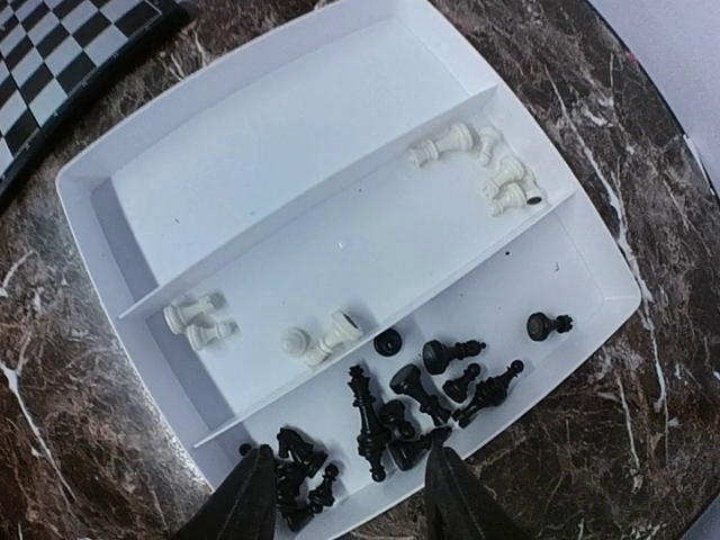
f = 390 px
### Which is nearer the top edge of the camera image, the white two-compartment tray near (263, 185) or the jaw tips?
The white two-compartment tray near (263, 185) is closer to the top edge than the jaw tips.

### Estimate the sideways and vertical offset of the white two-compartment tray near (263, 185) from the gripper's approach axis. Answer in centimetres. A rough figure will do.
To line the gripper up with the white two-compartment tray near (263, 185) in its own frame, it should move 5 centimetres left and 4 centimetres up.

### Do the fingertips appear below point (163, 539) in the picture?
No.

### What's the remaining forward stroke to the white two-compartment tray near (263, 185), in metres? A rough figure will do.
Around 0.16 metres forward.

